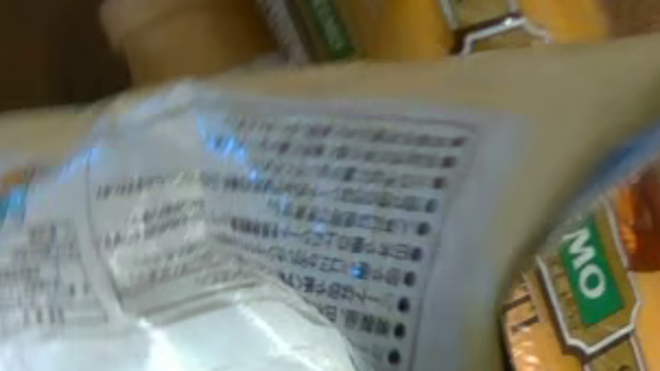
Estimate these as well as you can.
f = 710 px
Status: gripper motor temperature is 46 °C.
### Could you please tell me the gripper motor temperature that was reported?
The reported gripper motor temperature is 46 °C.

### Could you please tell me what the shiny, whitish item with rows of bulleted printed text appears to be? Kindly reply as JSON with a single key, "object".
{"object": "plastic package"}

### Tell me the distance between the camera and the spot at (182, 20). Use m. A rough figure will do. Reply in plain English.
The camera sees the spot at (182, 20) at a depth of 0.20 metres.

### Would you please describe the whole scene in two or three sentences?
This is a blurry close-up in which a shiny, whitish wrapper printed with rows of bulleted text fills much of the left and center. A tan edge or band curves around it. Orange-yellow packaging with green labels is visible at the top and on the right, against a brown background.

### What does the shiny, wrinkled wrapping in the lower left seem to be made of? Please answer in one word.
Plastic

